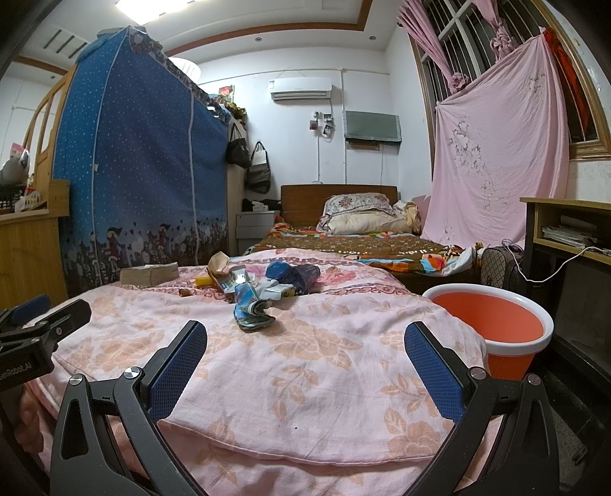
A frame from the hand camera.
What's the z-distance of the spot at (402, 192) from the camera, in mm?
2602 mm
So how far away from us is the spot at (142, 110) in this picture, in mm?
769 mm
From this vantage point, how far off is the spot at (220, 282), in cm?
32.5 cm
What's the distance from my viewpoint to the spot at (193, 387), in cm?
12.5 cm
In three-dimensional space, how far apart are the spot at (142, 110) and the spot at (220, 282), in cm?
107.3 cm
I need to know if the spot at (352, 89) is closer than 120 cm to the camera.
no
